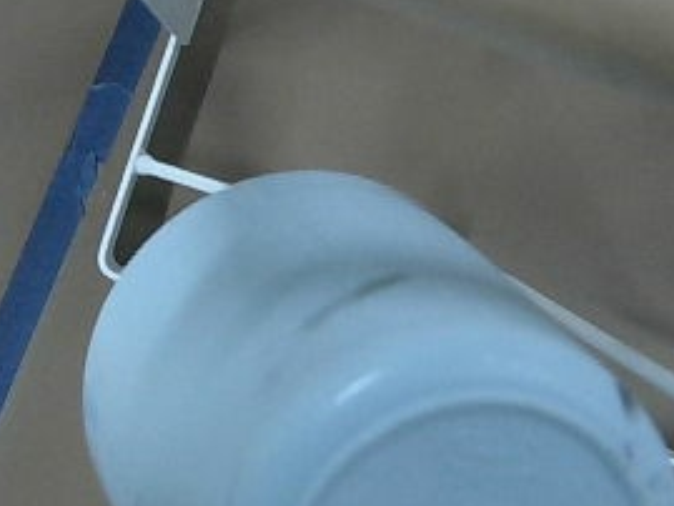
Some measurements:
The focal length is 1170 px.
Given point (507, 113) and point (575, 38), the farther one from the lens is point (507, 113).
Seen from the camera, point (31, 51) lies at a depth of 10.8 in.
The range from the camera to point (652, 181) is 11.4 in.
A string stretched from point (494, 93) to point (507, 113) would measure 0.2 in.
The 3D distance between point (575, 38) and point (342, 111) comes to 7.1 in.
